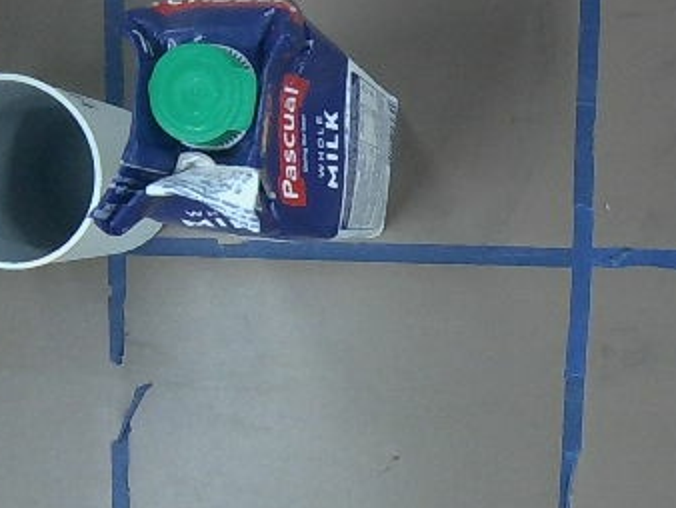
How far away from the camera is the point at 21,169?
0.492 meters

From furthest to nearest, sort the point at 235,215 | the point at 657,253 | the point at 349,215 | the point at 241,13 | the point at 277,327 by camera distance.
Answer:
the point at 277,327 → the point at 657,253 → the point at 349,215 → the point at 241,13 → the point at 235,215

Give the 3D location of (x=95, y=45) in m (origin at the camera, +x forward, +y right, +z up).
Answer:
(0.507, -0.123, 0.106)

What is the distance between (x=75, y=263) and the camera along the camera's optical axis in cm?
51.6

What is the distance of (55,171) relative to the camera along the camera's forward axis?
511 mm

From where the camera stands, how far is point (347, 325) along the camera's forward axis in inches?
19.21

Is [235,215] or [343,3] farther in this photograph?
[343,3]

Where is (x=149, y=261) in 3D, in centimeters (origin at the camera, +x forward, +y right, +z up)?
(50.8, -9.9, -0.4)

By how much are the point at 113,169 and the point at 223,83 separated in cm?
14.2

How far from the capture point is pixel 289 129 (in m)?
0.320

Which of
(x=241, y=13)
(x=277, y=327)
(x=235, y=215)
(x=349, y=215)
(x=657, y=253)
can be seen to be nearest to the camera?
(x=235, y=215)

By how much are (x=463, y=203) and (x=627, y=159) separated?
3.33 inches

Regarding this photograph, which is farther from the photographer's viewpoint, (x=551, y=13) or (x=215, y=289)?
(x=215, y=289)

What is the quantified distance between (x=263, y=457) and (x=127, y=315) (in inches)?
4.11

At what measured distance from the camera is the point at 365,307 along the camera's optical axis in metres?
0.485

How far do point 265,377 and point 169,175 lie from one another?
21.5 centimetres

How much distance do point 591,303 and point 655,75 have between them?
116 mm

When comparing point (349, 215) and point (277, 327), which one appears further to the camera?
point (277, 327)

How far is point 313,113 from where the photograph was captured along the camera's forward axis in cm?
33.7

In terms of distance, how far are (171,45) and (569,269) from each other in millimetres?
241

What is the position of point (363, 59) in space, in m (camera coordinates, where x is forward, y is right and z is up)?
(0.479, 0.013, 0.097)

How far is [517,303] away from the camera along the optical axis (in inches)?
18.48

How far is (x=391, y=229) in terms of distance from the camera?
48.1 centimetres
